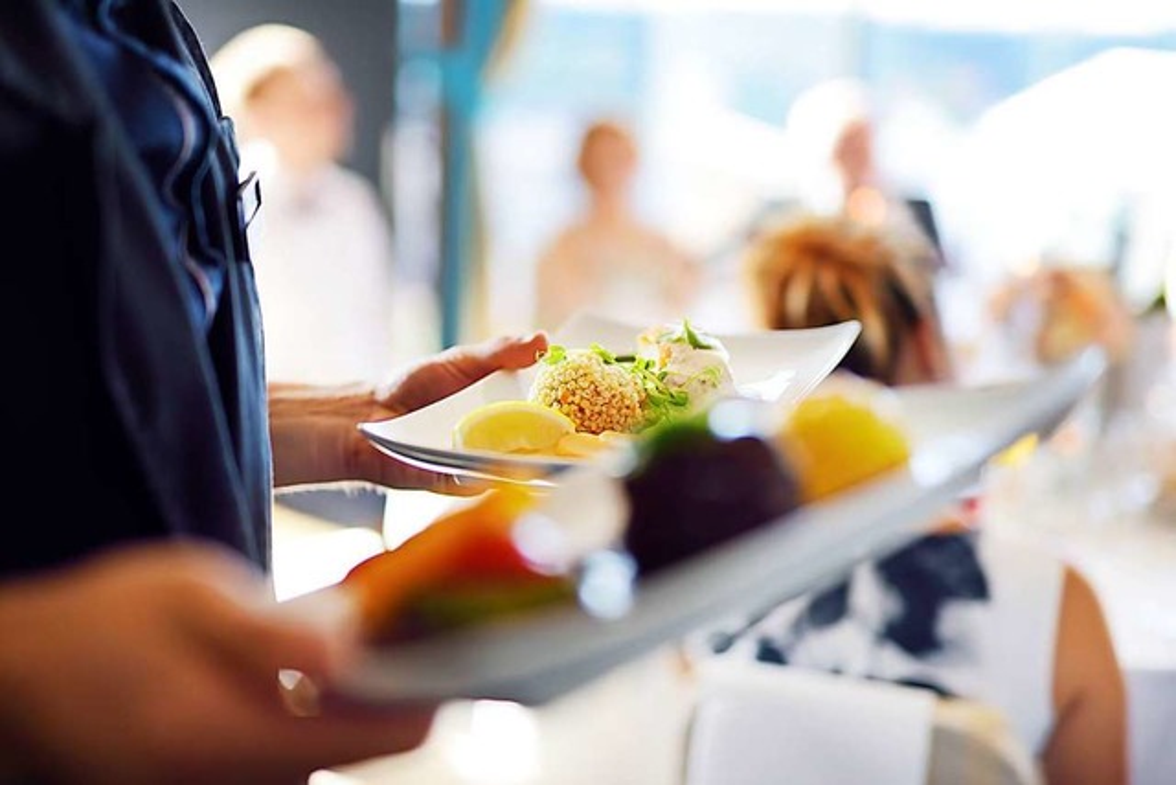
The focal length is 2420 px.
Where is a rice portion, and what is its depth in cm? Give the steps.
Position in the image: (590, 392)
Opposite edges: (539, 374), (644, 412)
Size in the image = √((644 - 539)² + (412 - 374)²) = 112 px
True size ≈ 6.1 cm
Distance = focal length × true size / size in the image = 2420 × 6.1 / 112 = 131.8 cm
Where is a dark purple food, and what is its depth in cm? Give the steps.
Position in the image: (702, 491)
Opposite edges: (629, 521), (783, 458)
Size in the image = √((783 - 629)² + (521 - 458)²) = 166 px
True size ≈ 5.8 cm
Distance = focal length × true size / size in the image = 2420 × 5.8 / 166 = 84.6 cm
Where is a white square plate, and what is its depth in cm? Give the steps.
Position in the image: (746, 361)
Opposite edges: (375, 445), (857, 335)
Size in the image = √((857 - 375)² + (445 - 335)²) = 494 px
True size ≈ 27.4 cm
Distance = focal length × true size / size in the image = 2420 × 27.4 / 494 = 134.2 cm
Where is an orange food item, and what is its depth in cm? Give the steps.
Position in the image: (443, 557)
Opposite edges: (359, 603), (533, 502)
Size in the image = √((533 - 359)² + (603 - 502)²) = 201 px
True size ≈ 6.6 cm
Distance = focal length × true size / size in the image = 2420 × 6.6 / 201 = 79.5 cm
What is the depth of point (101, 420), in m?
0.828
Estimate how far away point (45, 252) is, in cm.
81.5
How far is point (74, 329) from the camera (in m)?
0.821
